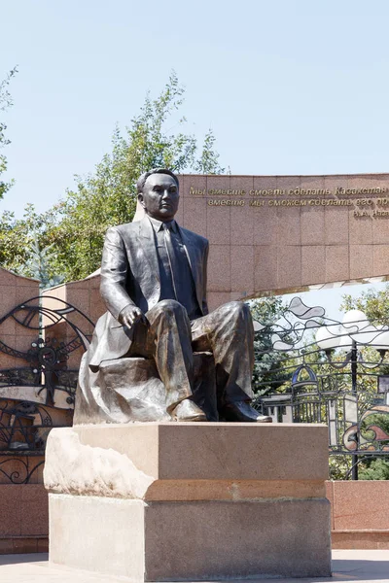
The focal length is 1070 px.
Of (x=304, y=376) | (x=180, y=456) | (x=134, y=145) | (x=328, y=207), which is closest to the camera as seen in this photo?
(x=180, y=456)

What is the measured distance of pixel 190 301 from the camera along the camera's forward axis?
22.6 feet

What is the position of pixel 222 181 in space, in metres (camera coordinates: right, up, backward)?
(0.31, 1.25, -12.07)

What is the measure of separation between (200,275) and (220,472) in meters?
1.64

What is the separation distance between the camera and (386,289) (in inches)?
1088

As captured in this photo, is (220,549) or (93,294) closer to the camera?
(220,549)

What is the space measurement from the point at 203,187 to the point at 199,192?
0.26ft

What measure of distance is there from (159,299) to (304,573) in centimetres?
190

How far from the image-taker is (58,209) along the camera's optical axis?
27.8 m

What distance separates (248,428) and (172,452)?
0.47 metres

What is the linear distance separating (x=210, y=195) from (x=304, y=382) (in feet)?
8.26

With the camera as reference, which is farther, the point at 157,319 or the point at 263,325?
the point at 263,325

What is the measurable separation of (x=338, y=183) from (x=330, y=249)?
2.51 ft

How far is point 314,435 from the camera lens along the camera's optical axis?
6.07m

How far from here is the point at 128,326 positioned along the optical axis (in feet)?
20.8

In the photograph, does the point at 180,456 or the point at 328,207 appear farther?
the point at 328,207

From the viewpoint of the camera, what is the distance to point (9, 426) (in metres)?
9.82

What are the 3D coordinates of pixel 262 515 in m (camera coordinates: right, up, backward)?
(0.38, -1.25, -5.94)

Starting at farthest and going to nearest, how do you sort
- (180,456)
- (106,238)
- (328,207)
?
(328,207) > (106,238) > (180,456)

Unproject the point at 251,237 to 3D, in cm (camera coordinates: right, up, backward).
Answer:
(64, 61, -1205)

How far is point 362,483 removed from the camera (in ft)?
32.7

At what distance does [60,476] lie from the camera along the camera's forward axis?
6.91 m

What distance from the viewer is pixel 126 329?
6.48 metres
